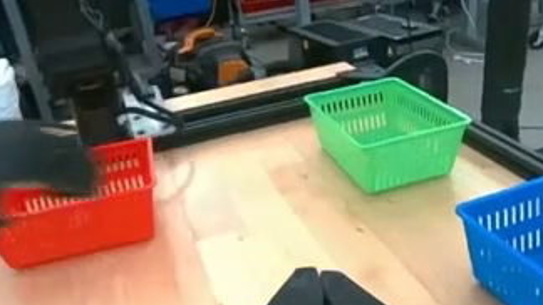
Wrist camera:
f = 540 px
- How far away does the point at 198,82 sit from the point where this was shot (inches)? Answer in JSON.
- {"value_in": 87.5}
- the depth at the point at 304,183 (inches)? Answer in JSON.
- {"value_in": 21.2}
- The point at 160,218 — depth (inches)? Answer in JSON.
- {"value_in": 20.1}
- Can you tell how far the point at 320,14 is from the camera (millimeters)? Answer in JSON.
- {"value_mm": 3961}
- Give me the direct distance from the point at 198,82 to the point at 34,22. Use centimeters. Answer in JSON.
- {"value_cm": 168.0}
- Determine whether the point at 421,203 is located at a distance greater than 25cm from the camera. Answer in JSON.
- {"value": true}
